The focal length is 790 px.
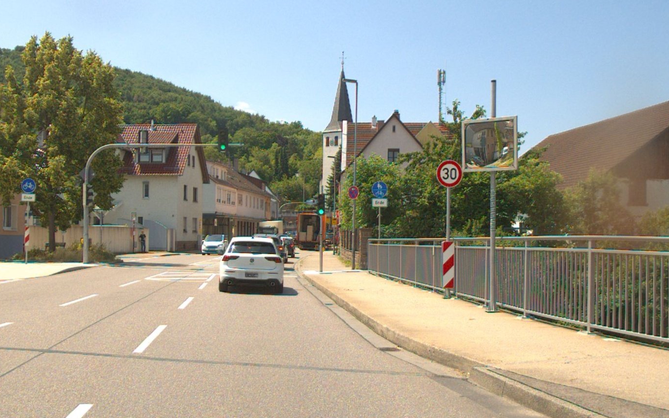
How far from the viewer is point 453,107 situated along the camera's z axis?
36.4 meters

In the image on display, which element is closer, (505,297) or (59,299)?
(505,297)

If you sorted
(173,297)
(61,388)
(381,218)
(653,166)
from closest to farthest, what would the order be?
1. (61,388)
2. (173,297)
3. (381,218)
4. (653,166)

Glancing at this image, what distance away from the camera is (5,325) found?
40.1 ft

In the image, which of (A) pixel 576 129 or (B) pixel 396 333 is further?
(A) pixel 576 129

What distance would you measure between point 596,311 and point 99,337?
695 cm

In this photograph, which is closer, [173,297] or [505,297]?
[505,297]

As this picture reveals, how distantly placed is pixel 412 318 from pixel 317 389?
18.6ft

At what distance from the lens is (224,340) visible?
36.7 ft

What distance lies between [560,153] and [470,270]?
43169 mm

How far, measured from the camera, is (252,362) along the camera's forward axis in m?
9.08

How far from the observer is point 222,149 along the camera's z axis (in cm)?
3459

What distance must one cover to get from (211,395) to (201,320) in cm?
643

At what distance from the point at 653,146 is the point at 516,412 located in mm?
41933

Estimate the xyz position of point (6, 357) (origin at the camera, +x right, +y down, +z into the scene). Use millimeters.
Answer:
(-3906, 1678, 9134)

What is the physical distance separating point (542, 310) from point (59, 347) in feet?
24.3

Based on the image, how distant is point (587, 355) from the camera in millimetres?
9142

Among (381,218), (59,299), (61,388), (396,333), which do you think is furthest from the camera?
(381,218)

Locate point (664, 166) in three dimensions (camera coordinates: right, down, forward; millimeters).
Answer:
(18471, -2283, 45310)

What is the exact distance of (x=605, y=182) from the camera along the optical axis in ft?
121

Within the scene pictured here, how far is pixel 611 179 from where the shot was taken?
120 ft

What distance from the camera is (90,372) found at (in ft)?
27.5

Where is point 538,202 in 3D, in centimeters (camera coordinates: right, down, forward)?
(862, -26, 3392)
